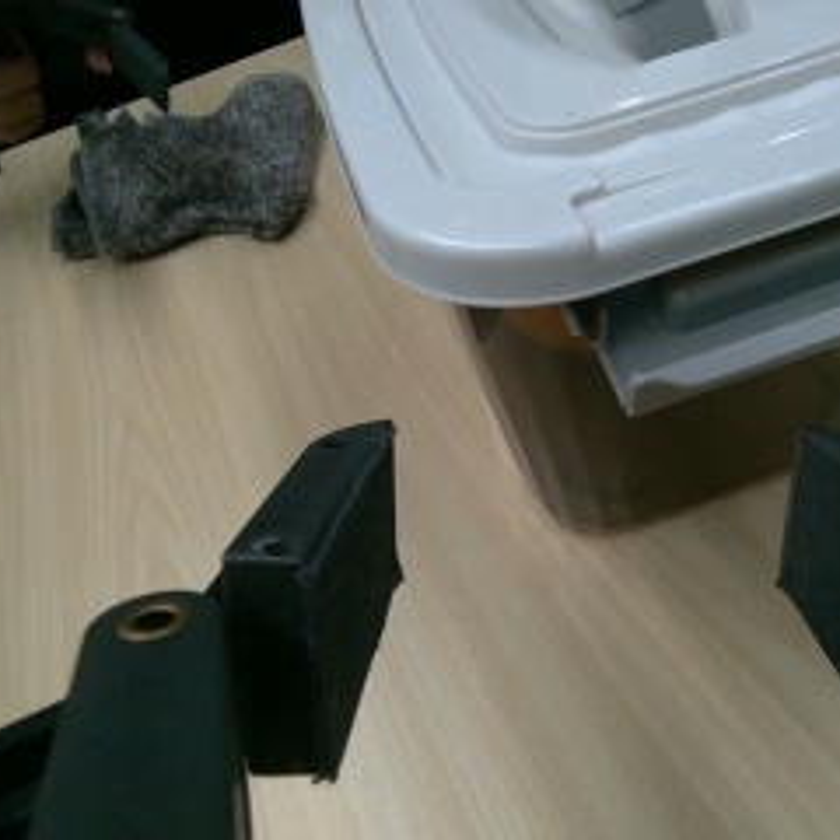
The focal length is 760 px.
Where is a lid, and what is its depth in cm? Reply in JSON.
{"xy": [575, 148], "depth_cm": 16.4}
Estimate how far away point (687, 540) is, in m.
0.245
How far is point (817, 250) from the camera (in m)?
0.158
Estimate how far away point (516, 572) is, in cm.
24.8
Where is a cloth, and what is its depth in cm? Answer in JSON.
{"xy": [180, 180], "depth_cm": 40.9}
